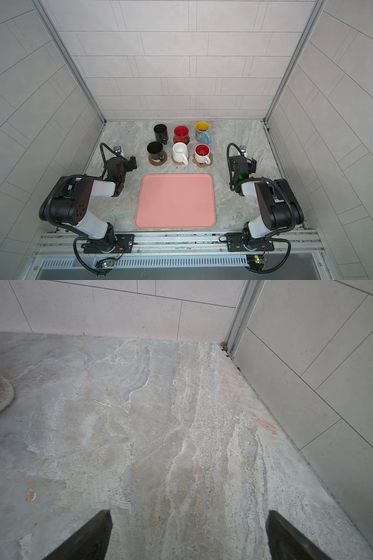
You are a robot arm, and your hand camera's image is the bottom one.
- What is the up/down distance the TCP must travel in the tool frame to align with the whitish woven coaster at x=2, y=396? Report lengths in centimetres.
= 3.2 up
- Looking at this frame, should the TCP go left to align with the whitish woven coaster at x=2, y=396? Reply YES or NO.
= YES
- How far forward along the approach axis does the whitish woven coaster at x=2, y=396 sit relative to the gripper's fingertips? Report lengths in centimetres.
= 13.8
